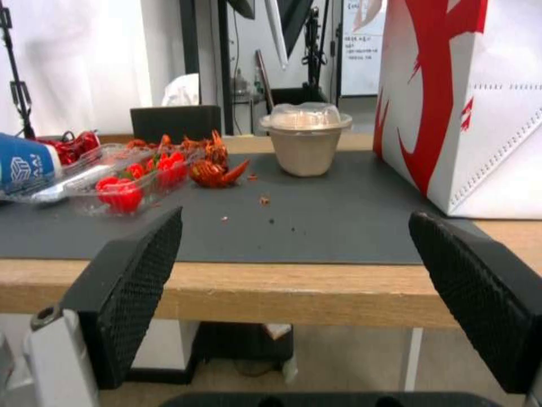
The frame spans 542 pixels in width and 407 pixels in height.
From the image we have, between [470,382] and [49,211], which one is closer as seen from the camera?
[49,211]

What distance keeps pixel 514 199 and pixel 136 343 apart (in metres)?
0.310

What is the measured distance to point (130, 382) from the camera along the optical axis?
1.125 meters

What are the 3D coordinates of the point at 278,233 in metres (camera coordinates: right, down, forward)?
(0.006, 0.020, 0.263)

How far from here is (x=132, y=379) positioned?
1140mm

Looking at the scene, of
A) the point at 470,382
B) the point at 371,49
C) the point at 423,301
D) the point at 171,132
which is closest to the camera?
the point at 423,301

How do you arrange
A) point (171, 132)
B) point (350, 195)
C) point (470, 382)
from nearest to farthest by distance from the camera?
point (350, 195)
point (171, 132)
point (470, 382)

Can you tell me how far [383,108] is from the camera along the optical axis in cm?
44.5

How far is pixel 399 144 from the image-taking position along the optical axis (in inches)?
14.94

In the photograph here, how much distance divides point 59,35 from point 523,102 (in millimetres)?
1099

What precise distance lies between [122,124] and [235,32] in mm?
2060

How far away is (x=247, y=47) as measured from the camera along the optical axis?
8.750 feet

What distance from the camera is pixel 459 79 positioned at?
0.794ft

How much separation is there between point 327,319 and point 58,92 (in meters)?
1.054

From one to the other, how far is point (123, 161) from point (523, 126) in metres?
0.509

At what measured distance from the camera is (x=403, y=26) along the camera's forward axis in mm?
352

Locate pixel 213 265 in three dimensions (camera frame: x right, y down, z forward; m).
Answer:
(-0.047, 0.036, 0.220)

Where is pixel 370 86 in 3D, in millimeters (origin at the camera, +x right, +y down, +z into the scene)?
(893, -815, 2466)

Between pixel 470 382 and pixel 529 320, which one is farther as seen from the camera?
pixel 470 382

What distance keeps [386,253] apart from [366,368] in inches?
44.34

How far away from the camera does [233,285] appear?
0.638ft

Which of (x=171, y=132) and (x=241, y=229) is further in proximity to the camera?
(x=171, y=132)

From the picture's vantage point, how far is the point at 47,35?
832mm
